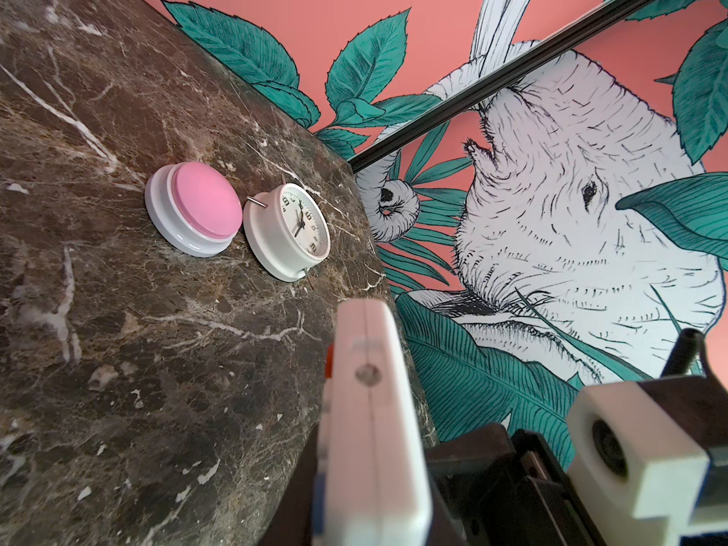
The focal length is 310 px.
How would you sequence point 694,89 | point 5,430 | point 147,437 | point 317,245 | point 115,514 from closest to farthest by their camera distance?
point 5,430 < point 115,514 < point 147,437 < point 317,245 < point 694,89

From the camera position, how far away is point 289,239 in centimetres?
34.5

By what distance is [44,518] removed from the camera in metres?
0.156

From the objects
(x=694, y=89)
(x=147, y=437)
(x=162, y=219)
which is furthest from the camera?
(x=694, y=89)

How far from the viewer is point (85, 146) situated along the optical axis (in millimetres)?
228

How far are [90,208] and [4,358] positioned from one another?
10.5 centimetres

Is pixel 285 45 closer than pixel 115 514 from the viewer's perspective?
No

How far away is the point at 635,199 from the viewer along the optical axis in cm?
62.9

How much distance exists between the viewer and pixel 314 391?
0.375m

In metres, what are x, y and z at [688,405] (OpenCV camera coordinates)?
(0.112, 0.043, 0.110)

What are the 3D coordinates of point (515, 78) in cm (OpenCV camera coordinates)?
(35.7, -42.9, 71.7)

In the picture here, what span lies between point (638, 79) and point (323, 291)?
2.498 feet

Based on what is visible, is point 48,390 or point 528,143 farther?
point 528,143

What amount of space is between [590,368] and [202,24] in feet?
2.942

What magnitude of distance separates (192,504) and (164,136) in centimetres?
30.2

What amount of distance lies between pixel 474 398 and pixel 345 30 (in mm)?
762

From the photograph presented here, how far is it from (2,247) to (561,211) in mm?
829

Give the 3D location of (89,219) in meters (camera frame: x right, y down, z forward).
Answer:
(-0.198, -0.036, 0.215)

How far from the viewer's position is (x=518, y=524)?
0.531 ft

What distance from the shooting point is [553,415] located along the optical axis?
68.0 cm

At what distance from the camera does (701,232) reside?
58.7 centimetres

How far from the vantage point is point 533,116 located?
711 millimetres

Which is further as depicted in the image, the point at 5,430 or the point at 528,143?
the point at 528,143
